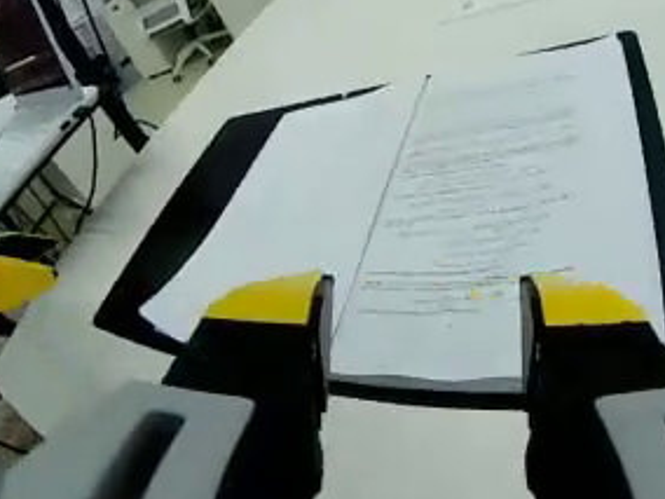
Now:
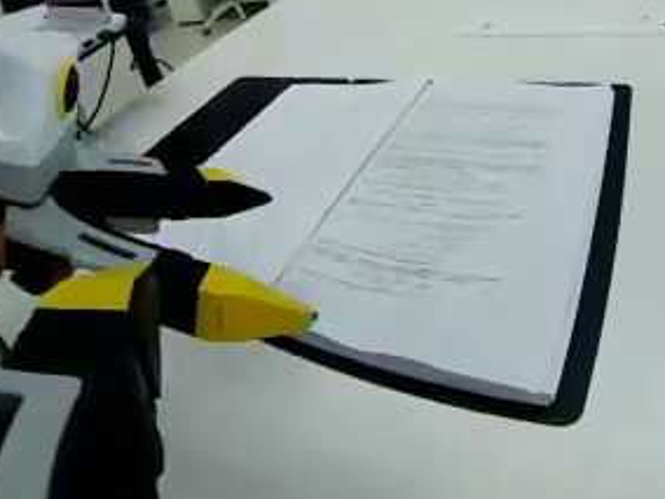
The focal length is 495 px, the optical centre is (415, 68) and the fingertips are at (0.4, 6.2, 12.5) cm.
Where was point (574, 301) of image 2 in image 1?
[656, 269]
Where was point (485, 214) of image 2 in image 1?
[534, 201]
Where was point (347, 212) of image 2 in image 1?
[388, 236]
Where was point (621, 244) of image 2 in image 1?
out of view
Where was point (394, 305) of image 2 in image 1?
[468, 323]
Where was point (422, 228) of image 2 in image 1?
[472, 233]
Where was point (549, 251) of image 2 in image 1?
[612, 224]
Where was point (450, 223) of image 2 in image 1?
[500, 220]
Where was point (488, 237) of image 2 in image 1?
[545, 225]
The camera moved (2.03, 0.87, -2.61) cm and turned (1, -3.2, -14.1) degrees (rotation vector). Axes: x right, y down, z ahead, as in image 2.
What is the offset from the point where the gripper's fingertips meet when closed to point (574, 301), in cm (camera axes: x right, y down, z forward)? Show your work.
Same point in image 1: (656, 269)
Lens distortion: too large to triangulate
Depth ≈ 23.8 cm
Right of the camera ≈ 8.7 cm
Down from the camera ≈ 12.7 cm
From the fingertips = (right, down, depth) - fingertips = (8.7, 12.7, 23.8) - (0.4, 6.2, 12.5) = (8.3, 6.5, 11.3) cm
Would the fingertips close on that exact spot? no
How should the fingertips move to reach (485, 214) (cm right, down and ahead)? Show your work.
Same point in image 1: (534, 201)
Lens distortion: small
Without the rotation = (534, 201) rotated by (-1, 3.2, 14.1) degrees = (526, 241)
Disparity in x = 526 - 485 = 41 px
Pixels from centre = 526 - 415 = 111 px
Depth = (focal length * move right - pixels from centre * move ahead) / disparity = (495 * 2.03 - 111 * (-2.61)) / 41 = (1004.85 - (-289.71)) / 41 = 1294.56 / 41 = 31.6 cm
Right of the camera ≈ 4.7 cm
Down from the camera ≈ 9.7 cm
From the fingertips = (right, down, depth) - fingertips = (4.7, 9.7, 31.6) - (0.4, 6.2, 12.5) = (4.3, 3.5, 19.1) cm
Would the fingertips close on that exact spot? no
